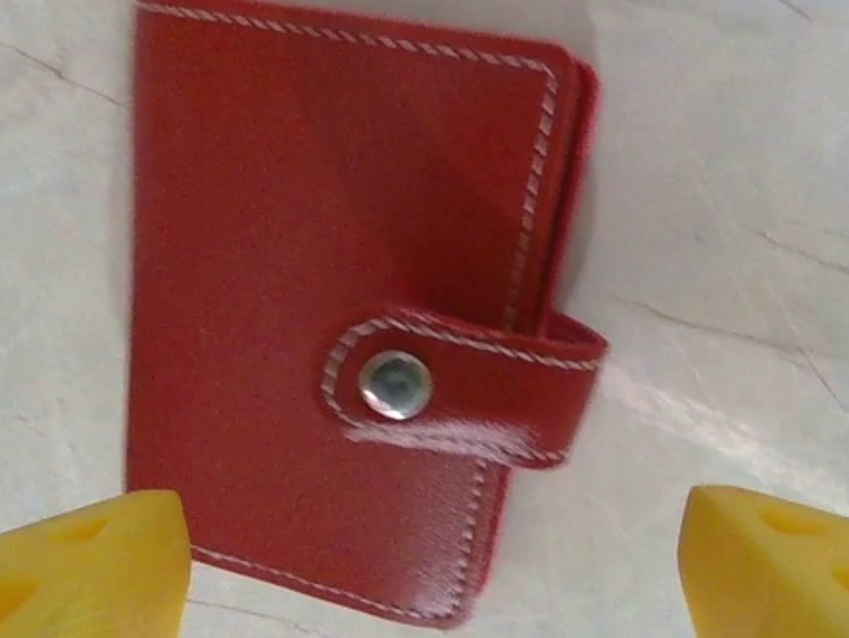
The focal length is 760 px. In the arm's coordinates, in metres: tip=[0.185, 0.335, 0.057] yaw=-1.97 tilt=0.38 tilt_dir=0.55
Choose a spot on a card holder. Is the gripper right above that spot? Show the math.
Card holder: at (354, 354)
Going straight down, the gripper lands at: (474, 446)
Gap right in the image ≈ -0.016 m
Gap up in the image ≈ 0.015 m
Image right, in the arm's axes = (cos(yaw), sin(yaw)) = (cos(-1.97), sin(-1.97)) = (-0.389, -0.921)
Image up, in the arm's axes = (-sin(yaw), cos(yaw)) = (0.921, -0.389)
Move = gap right * image right + gap up * image up = -0.016 * (-0.389, -0.921) + 0.015 * (0.921, -0.389) = (0.020, 0.009) m
Goal = tip + move = (0.185, 0.335) + (0.020, 0.009) = (0.205, 0.344) m
Length of the move = sqrt(0.020^2 + 0.009^2) = 0.022 m
Lined up (within 0.02 m)? 0.022 >= 0.02, so no
